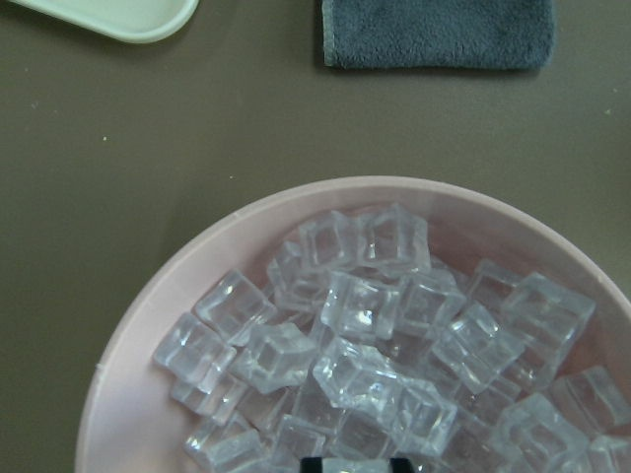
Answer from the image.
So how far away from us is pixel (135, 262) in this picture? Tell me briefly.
Somewhere near 0.253 meters.
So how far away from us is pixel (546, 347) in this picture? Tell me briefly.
Somewhere near 0.166 meters.
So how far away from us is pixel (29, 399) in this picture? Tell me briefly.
Somewhere near 0.250 meters.
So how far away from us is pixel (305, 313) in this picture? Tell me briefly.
Somewhere near 0.191 meters.
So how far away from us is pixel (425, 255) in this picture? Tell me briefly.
Somewhere near 0.175 meters.
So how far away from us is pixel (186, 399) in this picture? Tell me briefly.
Somewhere near 0.191 meters.
